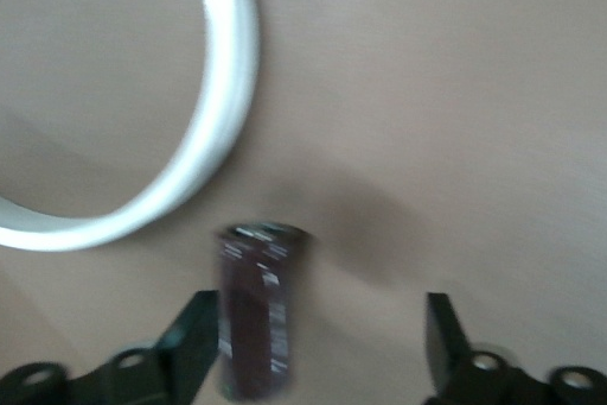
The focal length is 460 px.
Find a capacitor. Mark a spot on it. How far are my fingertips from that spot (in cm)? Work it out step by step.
Where the fingertips would meet: pixel (321, 326), depth ≈ 16.4 cm
Capacitor: pixel (255, 320), depth ≈ 16.7 cm
Forward = object depth - fingertip depth = 16.7 - 16.4 = 0.3 cm
Right of the fingertips ≈ -2.4 cm
Down from the fingertips ≈ -0.1 cm
Straight-line distance = √(forward² + right² + down²) = √(0.3² + (-2.4)² + (-0.1)²) = 2.4 cm
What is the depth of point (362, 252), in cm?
18.2
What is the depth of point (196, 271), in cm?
19.2
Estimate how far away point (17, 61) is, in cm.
19.1
